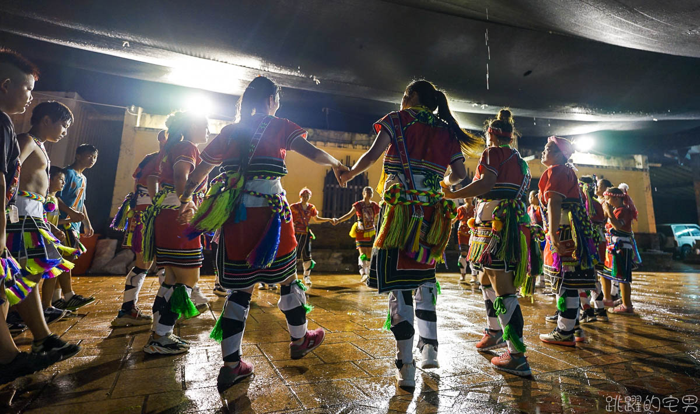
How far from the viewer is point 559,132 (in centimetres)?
1138

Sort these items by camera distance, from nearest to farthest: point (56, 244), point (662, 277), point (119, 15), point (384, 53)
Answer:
point (56, 244), point (119, 15), point (384, 53), point (662, 277)

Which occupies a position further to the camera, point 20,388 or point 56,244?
point 56,244

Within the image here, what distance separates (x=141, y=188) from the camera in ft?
11.8

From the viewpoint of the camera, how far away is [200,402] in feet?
5.38

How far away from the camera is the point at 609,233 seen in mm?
4707

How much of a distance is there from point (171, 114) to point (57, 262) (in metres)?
1.53

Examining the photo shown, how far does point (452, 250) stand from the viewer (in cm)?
1103

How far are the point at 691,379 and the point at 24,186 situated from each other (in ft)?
14.5

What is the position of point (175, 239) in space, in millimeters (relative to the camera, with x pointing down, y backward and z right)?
(255, -2641, -1370)

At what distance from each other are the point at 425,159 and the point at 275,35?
4.48m

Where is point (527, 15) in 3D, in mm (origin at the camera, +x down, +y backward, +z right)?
(-2596, -4547, 2398)

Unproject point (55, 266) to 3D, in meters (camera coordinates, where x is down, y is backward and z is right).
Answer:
(0.38, -2.15, -1.89)

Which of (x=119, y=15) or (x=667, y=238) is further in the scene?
(x=667, y=238)

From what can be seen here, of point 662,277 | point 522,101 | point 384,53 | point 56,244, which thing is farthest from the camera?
point 662,277

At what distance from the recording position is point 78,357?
2271 mm

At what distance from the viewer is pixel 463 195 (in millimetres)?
2328

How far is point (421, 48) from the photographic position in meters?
5.84

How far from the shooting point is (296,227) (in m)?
7.02

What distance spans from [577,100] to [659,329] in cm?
552

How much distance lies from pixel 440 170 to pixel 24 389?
2.59 metres

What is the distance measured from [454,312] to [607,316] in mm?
1873

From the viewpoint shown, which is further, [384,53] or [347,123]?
[347,123]
